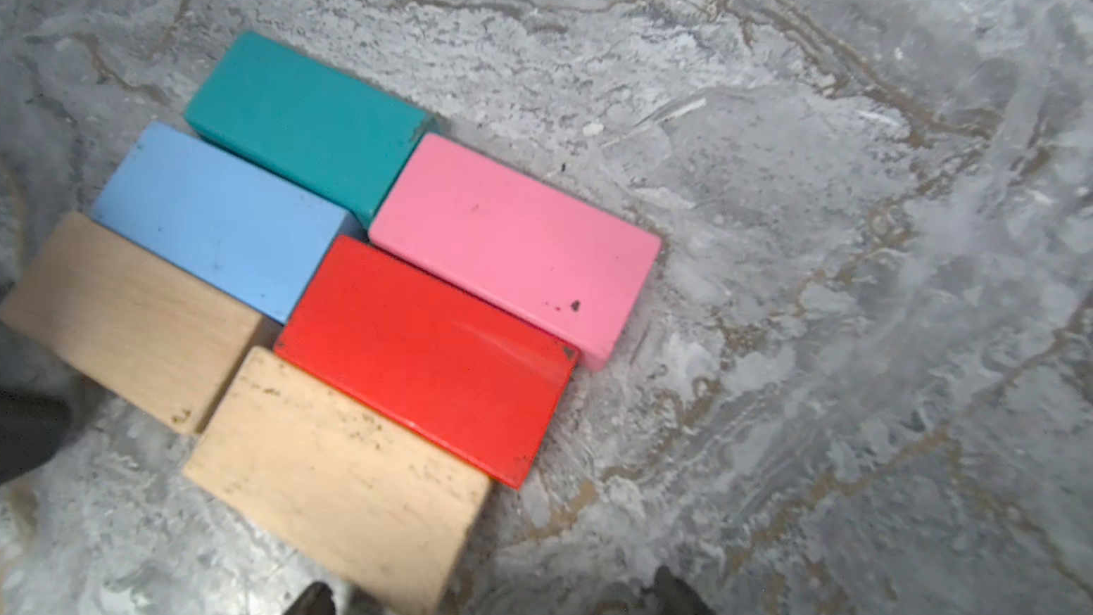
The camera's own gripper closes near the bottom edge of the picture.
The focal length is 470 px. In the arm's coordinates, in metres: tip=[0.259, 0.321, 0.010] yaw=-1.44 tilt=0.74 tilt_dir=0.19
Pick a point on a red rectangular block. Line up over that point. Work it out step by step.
Red rectangular block: pixel (399, 339)
Going straight down, the gripper lands at: (501, 605)
Gap right in the image ~ -0.021 m
Gap up in the image ~ 0.050 m
Image right, in the arm's axes = (cos(yaw), sin(yaw)) = (cos(-1.44), sin(-1.44)) = (0.130, -0.991)
Image up, in the arm's axes = (-sin(yaw), cos(yaw)) = (0.991, 0.130)
Move = gap right * image right + gap up * image up = -0.021 * (0.130, -0.991) + 0.050 * (0.991, 0.130) = (0.047, 0.027) m
Goal = tip + move = (0.259, 0.321) + (0.047, 0.027) = (0.306, 0.348) m
Length of the move = sqrt(0.047**2 + 0.027**2) = 0.054 m
Lined up before the move (within 0.02 m)? 0.054 >= 0.02, so no
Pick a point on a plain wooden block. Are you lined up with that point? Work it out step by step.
Plain wooden block: pixel (347, 485)
Going straight down, the gripper lands at: (501, 605)
Gap right in the image ~ -0.029 m
Gap up in the image ~ 0.022 m
Image right, in the arm's axes = (cos(yaw), sin(yaw)) = (cos(-1.44), sin(-1.44)) = (0.130, -0.991)
Image up, in the arm's axes = (-sin(yaw), cos(yaw)) = (0.991, 0.130)
Move = gap right * image right + gap up * image up = -0.029 * (0.130, -0.991) + 0.022 * (0.991, 0.130) = (0.018, 0.032) m
Goal = tip + move = (0.259, 0.321) + (0.018, 0.032) = (0.277, 0.353) m
Length of the move = sqrt(0.018**2 + 0.032**2) = 0.037 m
Lined up (within 0.02 m)? 0.037 >= 0.02, so no
